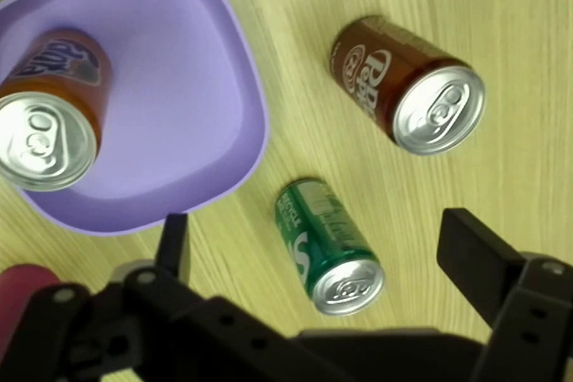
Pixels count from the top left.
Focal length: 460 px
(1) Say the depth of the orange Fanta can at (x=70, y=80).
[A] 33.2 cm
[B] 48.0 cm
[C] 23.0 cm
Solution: C
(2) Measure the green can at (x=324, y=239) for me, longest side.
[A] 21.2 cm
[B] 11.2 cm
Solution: B
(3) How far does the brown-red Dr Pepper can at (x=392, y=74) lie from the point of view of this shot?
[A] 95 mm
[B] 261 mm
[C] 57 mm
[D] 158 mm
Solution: B
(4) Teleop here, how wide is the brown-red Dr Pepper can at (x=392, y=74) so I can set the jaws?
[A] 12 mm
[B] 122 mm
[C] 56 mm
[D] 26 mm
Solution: C
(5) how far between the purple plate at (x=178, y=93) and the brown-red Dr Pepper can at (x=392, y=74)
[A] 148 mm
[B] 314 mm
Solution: A
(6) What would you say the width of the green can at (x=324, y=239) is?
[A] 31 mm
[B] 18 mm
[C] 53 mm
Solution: C
